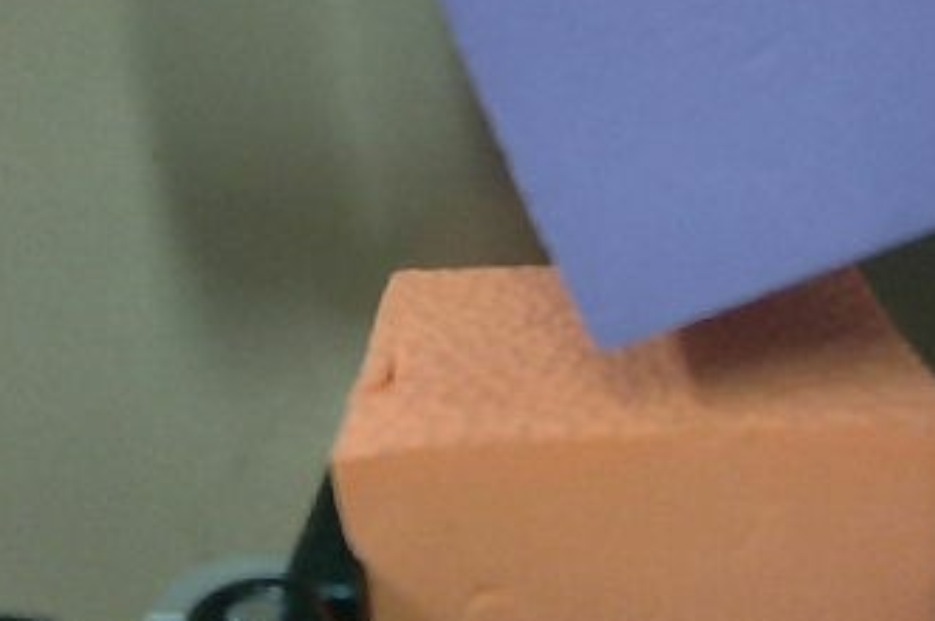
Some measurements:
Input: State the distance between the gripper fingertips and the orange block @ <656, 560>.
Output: 4.3 centimeters
